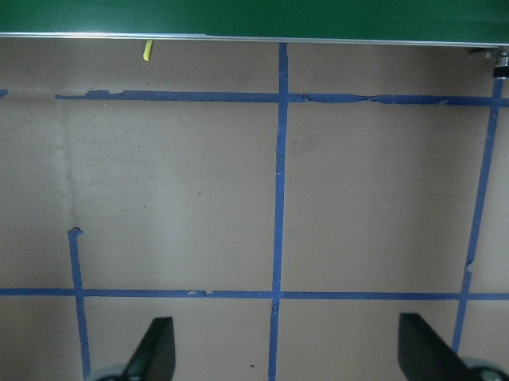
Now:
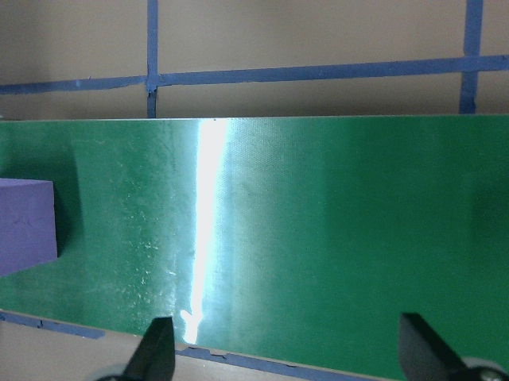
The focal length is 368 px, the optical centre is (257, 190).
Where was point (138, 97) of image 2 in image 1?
out of view
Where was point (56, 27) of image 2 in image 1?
out of view
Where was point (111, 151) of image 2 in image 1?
out of view
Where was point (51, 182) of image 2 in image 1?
out of view
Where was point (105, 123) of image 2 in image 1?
out of view
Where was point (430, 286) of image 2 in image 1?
out of view
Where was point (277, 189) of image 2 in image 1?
out of view
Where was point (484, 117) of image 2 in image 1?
out of view
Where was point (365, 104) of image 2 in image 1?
out of view
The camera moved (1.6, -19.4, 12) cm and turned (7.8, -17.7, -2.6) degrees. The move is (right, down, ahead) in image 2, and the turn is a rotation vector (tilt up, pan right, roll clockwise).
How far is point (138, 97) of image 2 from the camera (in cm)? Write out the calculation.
In image 1: out of view, so can't triangulate
Estimated depth ~ 31.6 cm
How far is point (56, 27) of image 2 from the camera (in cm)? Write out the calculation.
In image 1: out of view, so can't triangulate
Estimated depth ~ 33.5 cm
